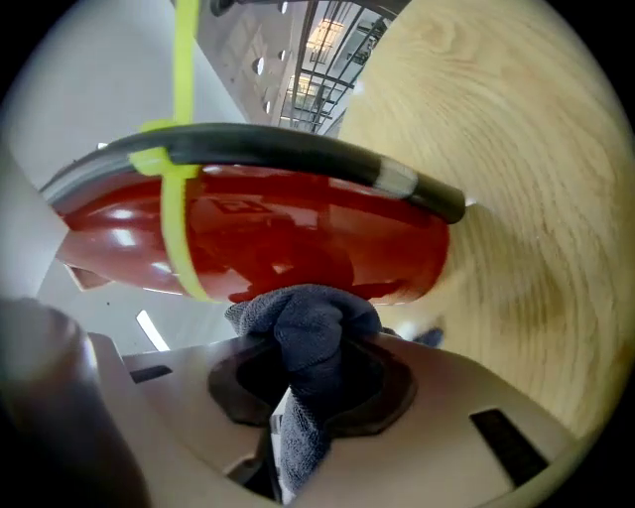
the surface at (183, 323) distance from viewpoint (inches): 121.0
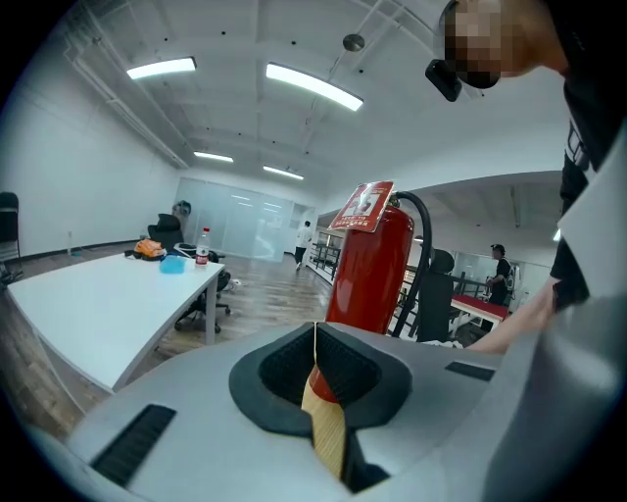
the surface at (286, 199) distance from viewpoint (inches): 203.6
